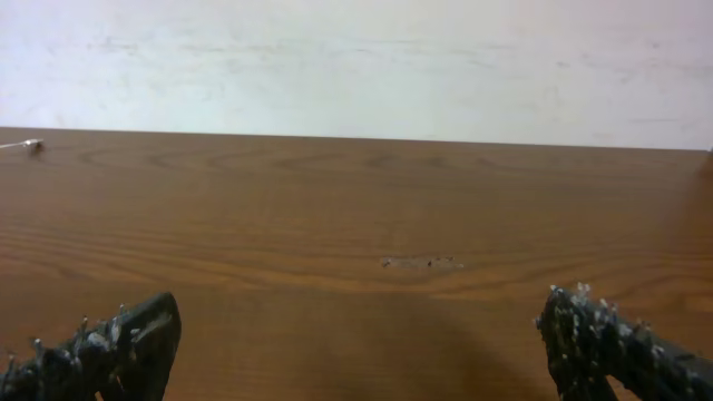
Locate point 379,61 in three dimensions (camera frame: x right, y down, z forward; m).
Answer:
(0.039, -0.203, 0.535)

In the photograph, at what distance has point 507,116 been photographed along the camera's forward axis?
0.572 meters

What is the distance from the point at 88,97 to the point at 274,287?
1.711ft

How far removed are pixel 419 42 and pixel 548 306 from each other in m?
0.500

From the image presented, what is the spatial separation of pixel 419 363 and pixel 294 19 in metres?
0.469

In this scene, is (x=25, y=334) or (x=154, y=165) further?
(x=154, y=165)

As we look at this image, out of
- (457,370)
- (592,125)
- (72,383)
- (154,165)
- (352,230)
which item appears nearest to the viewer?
(72,383)

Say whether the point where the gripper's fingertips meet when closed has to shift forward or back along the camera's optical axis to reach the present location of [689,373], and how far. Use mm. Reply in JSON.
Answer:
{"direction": "back", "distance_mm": 39}

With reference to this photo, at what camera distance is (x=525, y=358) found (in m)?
0.269

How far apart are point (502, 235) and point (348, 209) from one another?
0.579ft

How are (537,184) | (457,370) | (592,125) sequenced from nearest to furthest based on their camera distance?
1. (457,370)
2. (537,184)
3. (592,125)

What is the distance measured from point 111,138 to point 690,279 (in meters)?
0.791

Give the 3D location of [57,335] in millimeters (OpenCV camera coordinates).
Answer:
(-232, 107, 281)

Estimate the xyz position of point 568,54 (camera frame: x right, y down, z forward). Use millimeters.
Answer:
(313, -210, 520)

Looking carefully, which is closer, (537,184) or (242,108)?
(537,184)

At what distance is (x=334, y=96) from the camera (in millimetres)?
566

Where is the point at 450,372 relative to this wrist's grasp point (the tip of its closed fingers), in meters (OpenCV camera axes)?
(0.070, 0.090, 0.164)

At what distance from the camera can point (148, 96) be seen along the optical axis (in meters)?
0.588

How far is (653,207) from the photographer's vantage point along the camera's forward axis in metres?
0.446

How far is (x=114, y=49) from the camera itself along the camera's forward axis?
1.814ft

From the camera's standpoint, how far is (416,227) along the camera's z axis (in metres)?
0.405

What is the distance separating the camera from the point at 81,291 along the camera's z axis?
31.9 centimetres

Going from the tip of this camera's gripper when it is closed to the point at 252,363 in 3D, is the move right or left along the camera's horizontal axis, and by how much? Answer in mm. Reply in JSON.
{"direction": "left", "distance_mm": 73}

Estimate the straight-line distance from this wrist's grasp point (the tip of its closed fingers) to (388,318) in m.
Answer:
0.217

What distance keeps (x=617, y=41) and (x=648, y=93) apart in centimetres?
10.1

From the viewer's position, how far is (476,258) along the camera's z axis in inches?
14.28

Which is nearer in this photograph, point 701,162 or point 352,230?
point 352,230
